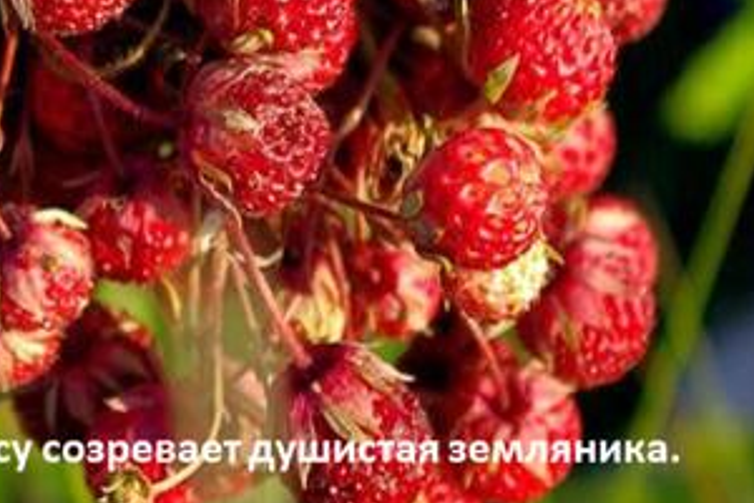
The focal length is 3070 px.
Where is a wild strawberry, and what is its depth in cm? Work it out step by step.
Pixel: (596, 298)
Edge pixels: (574, 386), (624, 202)
Span in pixels = √((624 - 574)² + (386 - 202)²) = 191 px
Actual span ≈ 1.8 cm
Depth = focal length × actual span / span in pixels = 3070 × 1.8 / 191 = 28.9 cm
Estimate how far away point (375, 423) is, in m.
0.27
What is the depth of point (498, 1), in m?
0.27
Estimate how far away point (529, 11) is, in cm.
26.4
